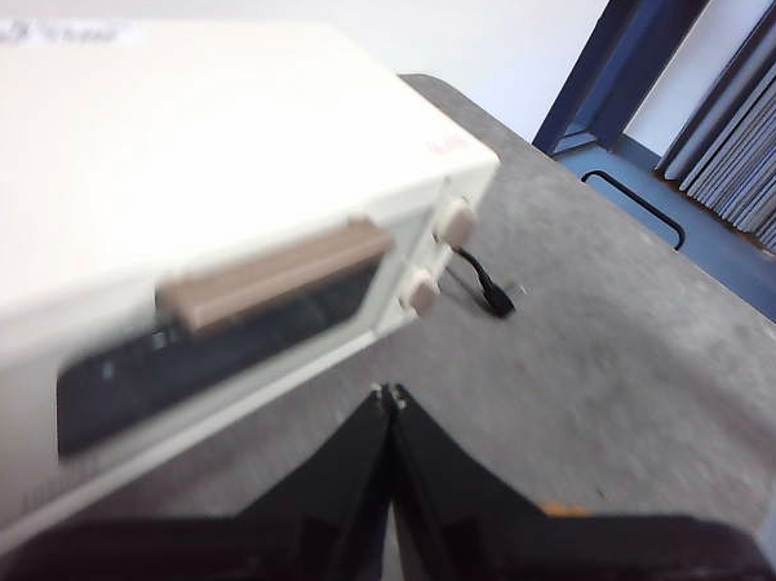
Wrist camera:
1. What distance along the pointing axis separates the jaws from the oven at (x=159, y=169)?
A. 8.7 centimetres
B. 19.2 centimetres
B.
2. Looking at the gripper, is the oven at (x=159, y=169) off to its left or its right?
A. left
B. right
A.
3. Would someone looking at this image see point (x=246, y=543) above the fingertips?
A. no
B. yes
A.
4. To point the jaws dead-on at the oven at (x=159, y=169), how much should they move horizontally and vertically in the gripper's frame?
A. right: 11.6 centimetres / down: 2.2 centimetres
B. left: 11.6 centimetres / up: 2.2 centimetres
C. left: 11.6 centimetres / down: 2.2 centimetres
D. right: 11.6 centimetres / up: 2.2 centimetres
B.
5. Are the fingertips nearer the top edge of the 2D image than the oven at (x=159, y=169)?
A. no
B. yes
A.
